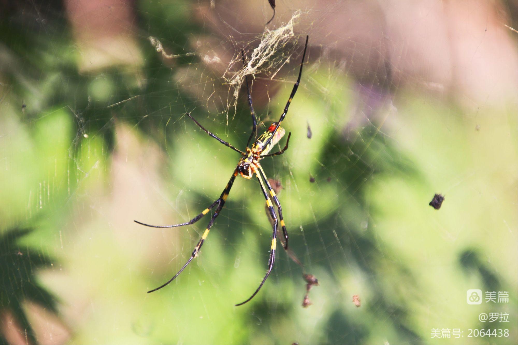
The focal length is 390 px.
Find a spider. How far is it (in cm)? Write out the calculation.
Location: (247, 172)
Edges: (237, 305), (305, 38)
Size in pixels = sqrt((305 - 237)^2 + (305 - 38)^2) = 276 px
True size: about 9.2 cm
Depth = focal length * true size / size in pixels = 390 * 9.2 / 276 = 13.0 cm
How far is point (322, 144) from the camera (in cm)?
13.4
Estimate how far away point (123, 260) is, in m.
0.156
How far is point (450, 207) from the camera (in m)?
0.147
